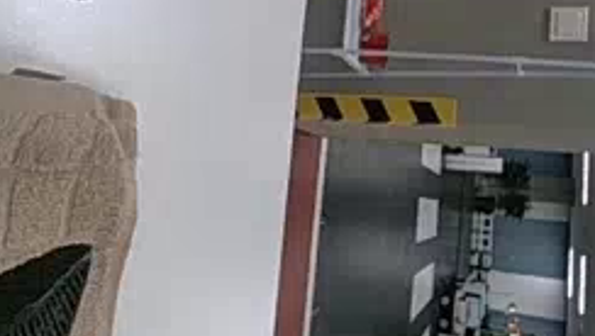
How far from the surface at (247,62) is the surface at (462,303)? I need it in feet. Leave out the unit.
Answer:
30.8
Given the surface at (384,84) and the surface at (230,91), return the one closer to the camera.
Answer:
surface at (230,91)
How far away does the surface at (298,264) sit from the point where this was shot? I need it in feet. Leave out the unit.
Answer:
9.4
